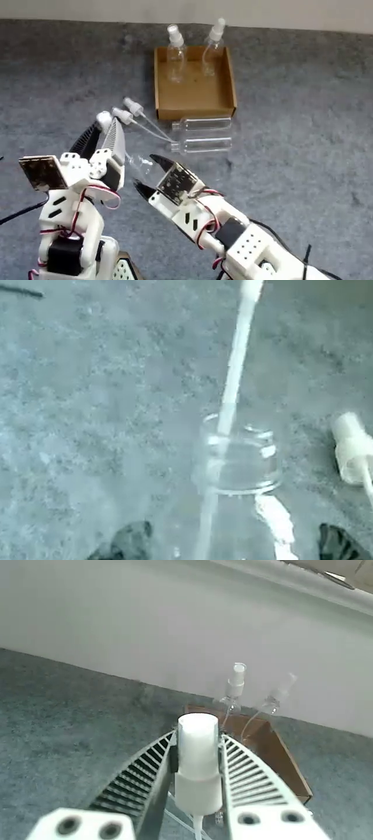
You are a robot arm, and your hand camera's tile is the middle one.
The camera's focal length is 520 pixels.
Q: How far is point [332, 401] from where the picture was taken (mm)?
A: 316 mm.
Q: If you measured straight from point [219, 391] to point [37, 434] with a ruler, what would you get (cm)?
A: 10.5 cm.
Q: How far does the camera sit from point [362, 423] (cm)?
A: 30.3 cm.
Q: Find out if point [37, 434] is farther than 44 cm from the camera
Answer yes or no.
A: No.
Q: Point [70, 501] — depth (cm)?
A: 24.6 cm.
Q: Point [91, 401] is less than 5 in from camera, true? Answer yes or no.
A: No.
